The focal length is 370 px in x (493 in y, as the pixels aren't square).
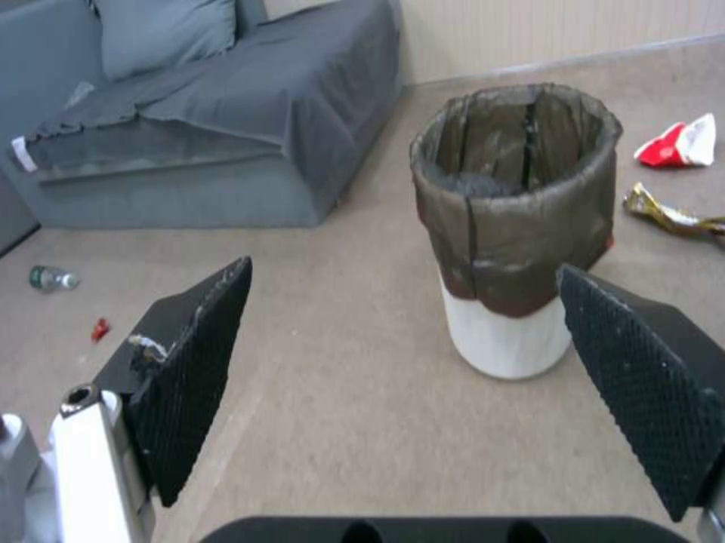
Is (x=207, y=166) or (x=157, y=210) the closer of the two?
(x=207, y=166)

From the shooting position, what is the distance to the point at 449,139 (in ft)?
1.914

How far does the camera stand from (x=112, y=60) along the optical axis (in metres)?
1.490

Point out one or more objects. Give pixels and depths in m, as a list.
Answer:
- small red scrap [98, 330]: 0.961 m
- bottle [50, 279]: 1.190 m
- red-and-white wrapper [680, 143]: 0.751 m
- crumpled gold-brown wrapper [671, 219]: 0.657 m

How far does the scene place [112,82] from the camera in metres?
1.535

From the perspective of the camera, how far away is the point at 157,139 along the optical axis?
1.006 m

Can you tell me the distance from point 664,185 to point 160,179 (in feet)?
4.277

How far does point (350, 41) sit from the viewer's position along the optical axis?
3.332 ft

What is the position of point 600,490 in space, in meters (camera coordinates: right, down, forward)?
(0.283, 0.192, 0.432)

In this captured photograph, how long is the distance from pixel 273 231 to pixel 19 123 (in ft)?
3.773

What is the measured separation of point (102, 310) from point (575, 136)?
1.173 meters

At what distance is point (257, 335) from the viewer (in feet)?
2.566

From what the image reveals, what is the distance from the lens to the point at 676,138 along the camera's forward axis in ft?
2.500

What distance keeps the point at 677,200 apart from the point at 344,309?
2.181 ft

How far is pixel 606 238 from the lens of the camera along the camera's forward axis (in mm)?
460

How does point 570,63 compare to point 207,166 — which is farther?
point 570,63

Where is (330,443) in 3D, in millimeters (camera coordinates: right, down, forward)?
(-48, 195, 569)
